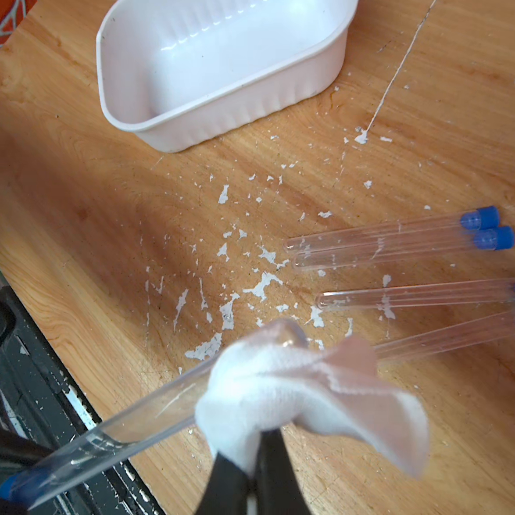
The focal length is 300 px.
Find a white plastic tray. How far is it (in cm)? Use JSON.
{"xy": [210, 57], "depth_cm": 34.4}
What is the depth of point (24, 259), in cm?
35.4
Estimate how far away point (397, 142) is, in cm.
26.6
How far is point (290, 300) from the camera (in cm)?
25.8
